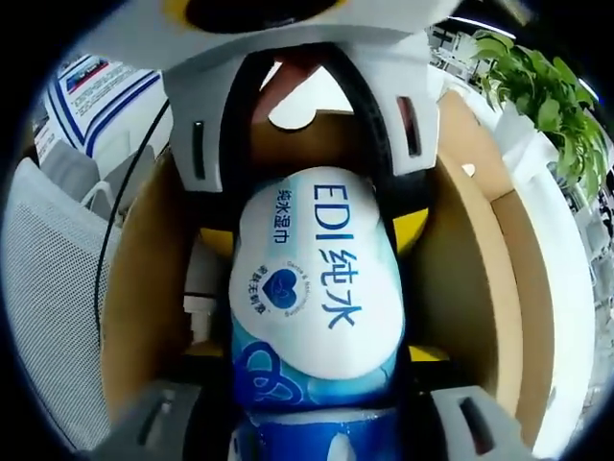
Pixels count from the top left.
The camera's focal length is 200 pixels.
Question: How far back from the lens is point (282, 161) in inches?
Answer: roughly 4.7 in

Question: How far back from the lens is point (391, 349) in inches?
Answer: roughly 2.8 in

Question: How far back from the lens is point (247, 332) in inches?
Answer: roughly 2.9 in

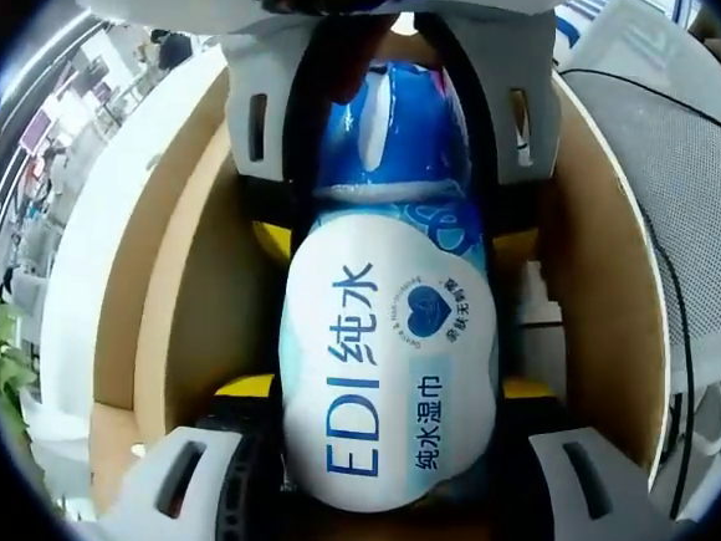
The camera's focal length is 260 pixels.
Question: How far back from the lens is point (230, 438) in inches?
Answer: roughly 2.3 in

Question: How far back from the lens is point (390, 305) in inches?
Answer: roughly 3.5 in

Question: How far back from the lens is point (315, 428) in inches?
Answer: roughly 3.1 in

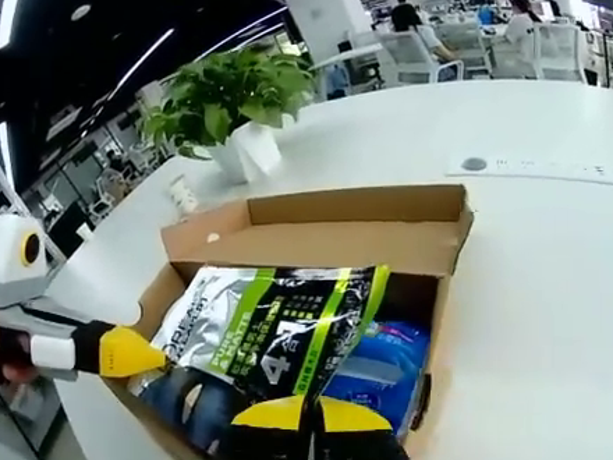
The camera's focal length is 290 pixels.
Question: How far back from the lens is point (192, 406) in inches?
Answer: roughly 5.3 in

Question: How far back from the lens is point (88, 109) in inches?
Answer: roughly 180.5 in

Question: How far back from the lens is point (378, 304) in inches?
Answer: roughly 5.2 in

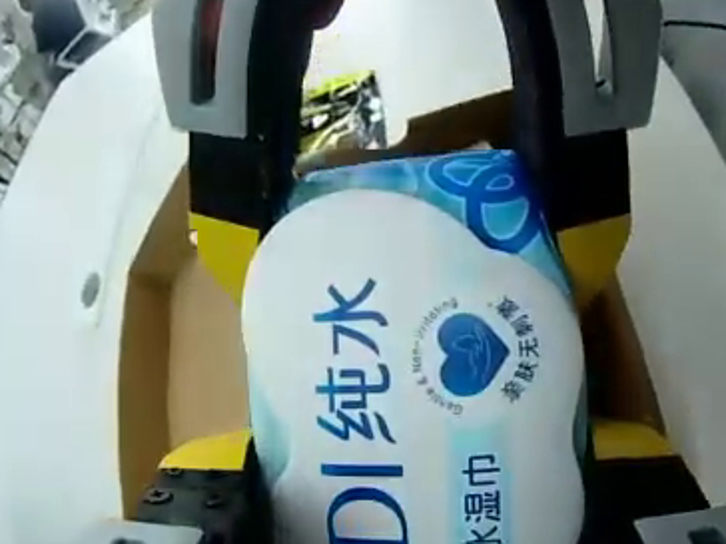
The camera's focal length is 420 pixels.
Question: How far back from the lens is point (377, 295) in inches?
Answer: roughly 3.4 in

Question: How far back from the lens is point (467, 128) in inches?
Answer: roughly 7.9 in

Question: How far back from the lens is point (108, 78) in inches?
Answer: roughly 26.0 in

